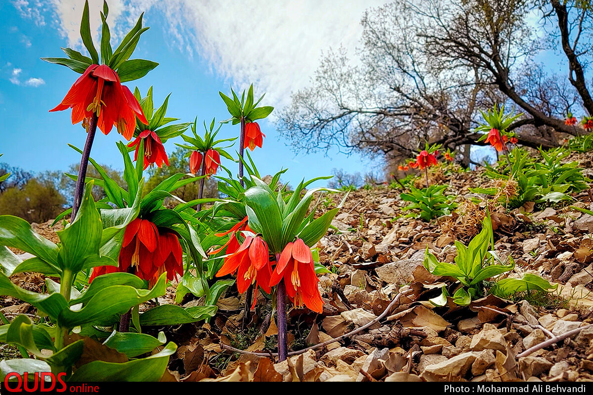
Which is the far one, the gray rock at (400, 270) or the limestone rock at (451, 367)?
The gray rock is the farther one.
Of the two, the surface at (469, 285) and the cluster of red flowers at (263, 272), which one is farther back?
The surface at (469, 285) is further.
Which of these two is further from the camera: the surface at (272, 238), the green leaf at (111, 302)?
It would be the surface at (272, 238).
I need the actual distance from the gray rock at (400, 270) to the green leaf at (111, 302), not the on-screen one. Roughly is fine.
My estimate is 441 millimetres.
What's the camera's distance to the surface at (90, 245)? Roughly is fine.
The surface at (90, 245) sits about 334 millimetres away.
